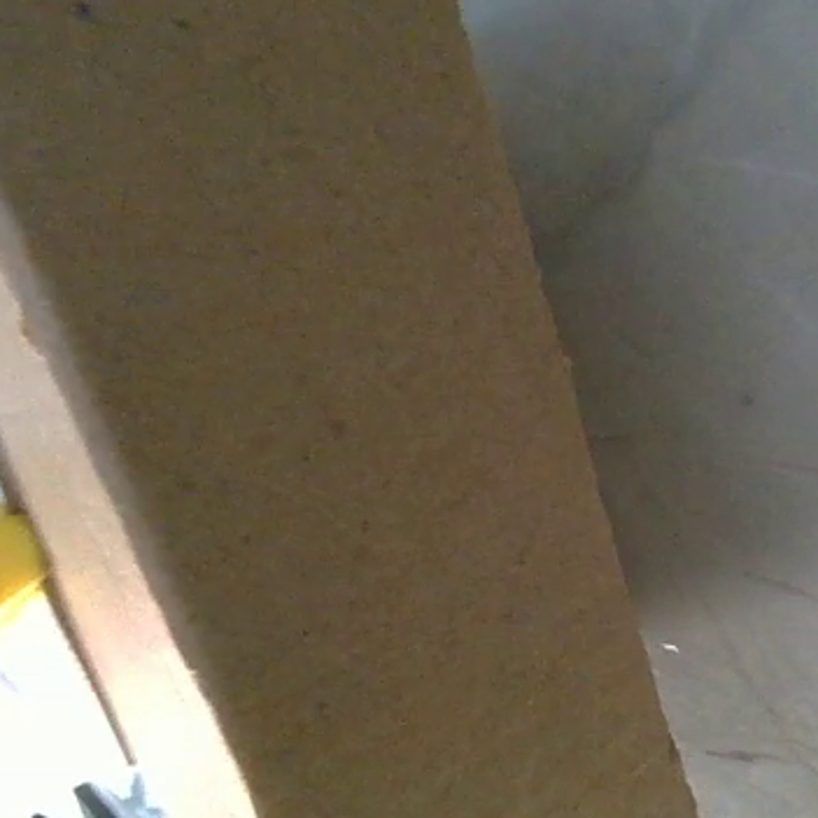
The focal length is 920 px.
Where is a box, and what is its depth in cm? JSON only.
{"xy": [325, 441], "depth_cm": 7.5}
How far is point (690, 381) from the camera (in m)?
0.11
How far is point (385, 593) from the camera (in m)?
0.08
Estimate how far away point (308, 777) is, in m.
0.08
